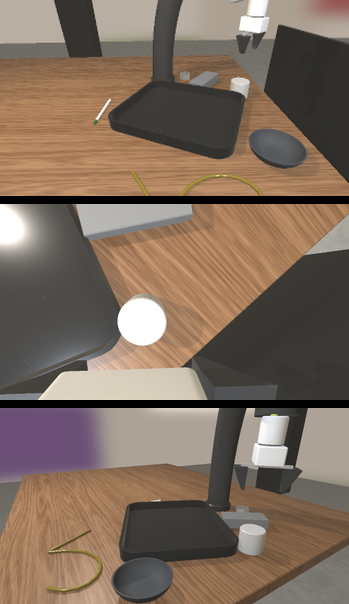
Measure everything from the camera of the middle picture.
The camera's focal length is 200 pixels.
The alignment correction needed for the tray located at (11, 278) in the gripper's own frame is 17.3 cm to the left and 5.0 cm up.
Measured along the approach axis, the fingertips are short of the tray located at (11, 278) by 14.6 cm.
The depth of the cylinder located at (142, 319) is 21.8 cm.
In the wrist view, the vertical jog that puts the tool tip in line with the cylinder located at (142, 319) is 0.8 cm up.
